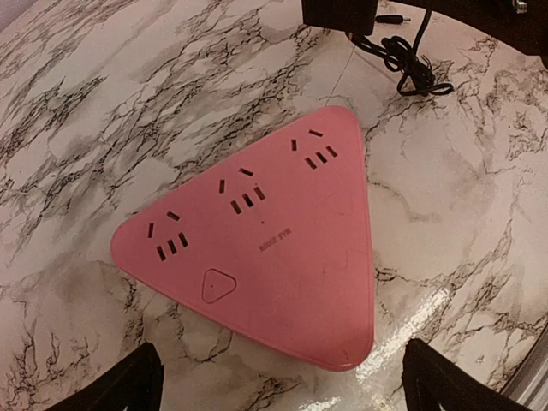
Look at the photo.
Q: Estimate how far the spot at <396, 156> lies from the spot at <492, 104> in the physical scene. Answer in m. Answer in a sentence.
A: The distance from the spot at <492, 104> to the spot at <396, 156> is 0.126 m.
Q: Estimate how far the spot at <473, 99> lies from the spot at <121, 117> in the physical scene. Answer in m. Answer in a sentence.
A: The distance from the spot at <121, 117> to the spot at <473, 99> is 0.284 m.
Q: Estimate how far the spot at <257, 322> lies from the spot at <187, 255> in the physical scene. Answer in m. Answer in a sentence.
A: The distance from the spot at <187, 255> to the spot at <257, 322> is 0.044 m.
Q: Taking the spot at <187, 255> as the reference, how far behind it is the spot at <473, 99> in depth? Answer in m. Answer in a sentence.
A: The depth of the spot at <473, 99> minus the depth of the spot at <187, 255> comes out to 0.070 m.
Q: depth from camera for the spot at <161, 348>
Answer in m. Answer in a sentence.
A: Along the camera's viewing axis, the spot at <161, 348> is 0.146 m out.
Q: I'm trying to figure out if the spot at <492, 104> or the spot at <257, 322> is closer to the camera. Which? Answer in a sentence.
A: Out of the spot at <492, 104> and the spot at <257, 322>, closest to the camera is the spot at <257, 322>.
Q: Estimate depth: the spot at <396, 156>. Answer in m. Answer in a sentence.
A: Relative to the camera, the spot at <396, 156> sits at a depth of 0.178 m.
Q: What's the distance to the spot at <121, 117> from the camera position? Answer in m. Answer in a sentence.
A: The spot at <121, 117> has a depth from the camera of 0.188 m.
